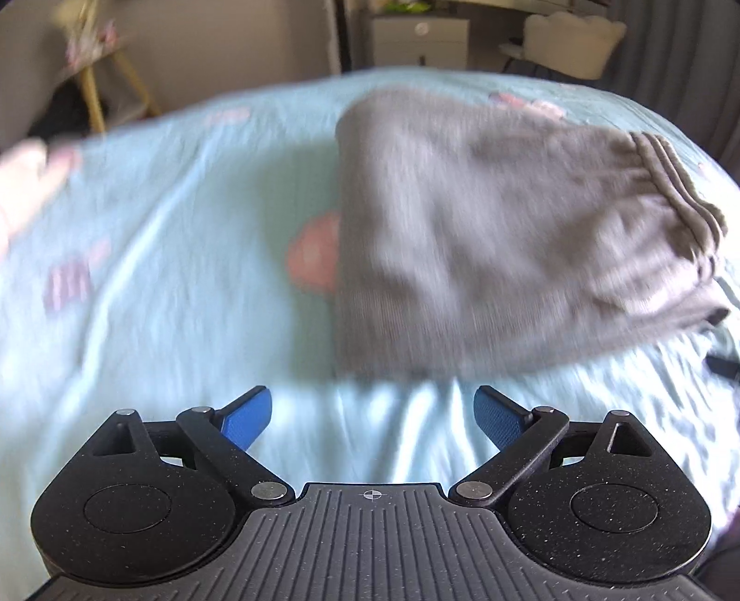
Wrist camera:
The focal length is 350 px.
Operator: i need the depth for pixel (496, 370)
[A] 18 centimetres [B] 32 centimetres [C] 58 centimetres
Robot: [A] 18 centimetres
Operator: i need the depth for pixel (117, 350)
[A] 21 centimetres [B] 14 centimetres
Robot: [A] 21 centimetres
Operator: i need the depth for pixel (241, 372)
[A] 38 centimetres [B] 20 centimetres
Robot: [B] 20 centimetres
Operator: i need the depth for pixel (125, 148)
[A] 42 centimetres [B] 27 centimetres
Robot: [A] 42 centimetres
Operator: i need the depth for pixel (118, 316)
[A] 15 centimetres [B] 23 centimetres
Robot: [B] 23 centimetres
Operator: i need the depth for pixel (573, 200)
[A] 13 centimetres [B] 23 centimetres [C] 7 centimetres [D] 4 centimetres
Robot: [B] 23 centimetres
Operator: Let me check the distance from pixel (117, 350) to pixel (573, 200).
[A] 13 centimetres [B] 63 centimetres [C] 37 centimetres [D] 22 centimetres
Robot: [C] 37 centimetres
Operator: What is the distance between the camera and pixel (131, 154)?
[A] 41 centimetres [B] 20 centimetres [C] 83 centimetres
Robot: [A] 41 centimetres
